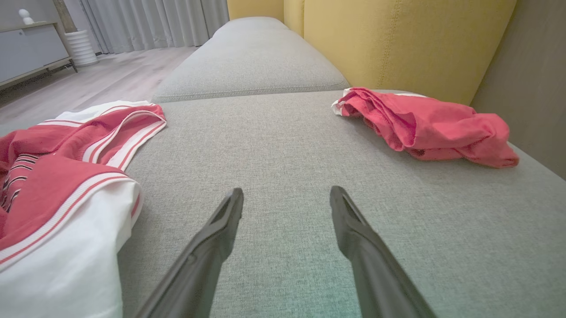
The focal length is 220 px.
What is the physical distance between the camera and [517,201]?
0.613 ft

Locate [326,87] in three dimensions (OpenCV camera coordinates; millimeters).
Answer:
(111, -234, 565)

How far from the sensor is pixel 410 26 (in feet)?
1.481

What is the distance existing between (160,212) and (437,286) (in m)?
0.207

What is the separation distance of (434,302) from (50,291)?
213mm

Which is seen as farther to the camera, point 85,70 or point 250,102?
point 85,70

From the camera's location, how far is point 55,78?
6.996 ft

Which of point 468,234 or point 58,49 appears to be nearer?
point 468,234

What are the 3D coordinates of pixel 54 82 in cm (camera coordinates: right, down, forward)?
(-223.0, -91.6, 199.9)

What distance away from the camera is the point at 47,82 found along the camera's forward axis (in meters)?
2.035

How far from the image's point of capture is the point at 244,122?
0.289m

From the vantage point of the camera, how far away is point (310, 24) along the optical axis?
114.6cm

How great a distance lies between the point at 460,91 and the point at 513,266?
576 millimetres

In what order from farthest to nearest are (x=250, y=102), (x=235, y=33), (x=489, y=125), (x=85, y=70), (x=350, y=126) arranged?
(x=85, y=70) → (x=235, y=33) → (x=250, y=102) → (x=350, y=126) → (x=489, y=125)

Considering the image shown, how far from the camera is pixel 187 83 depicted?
1.836 ft

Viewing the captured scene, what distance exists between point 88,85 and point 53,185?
242.1 cm

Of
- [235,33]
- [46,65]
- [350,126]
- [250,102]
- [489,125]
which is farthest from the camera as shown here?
[46,65]

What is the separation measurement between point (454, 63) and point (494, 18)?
0.364 feet

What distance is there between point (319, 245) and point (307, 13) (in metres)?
1.465

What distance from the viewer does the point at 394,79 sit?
52.4 centimetres

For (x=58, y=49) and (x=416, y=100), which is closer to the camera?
(x=416, y=100)

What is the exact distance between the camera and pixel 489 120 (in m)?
0.215

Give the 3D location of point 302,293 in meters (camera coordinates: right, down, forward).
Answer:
(0.012, 0.073, 0.135)
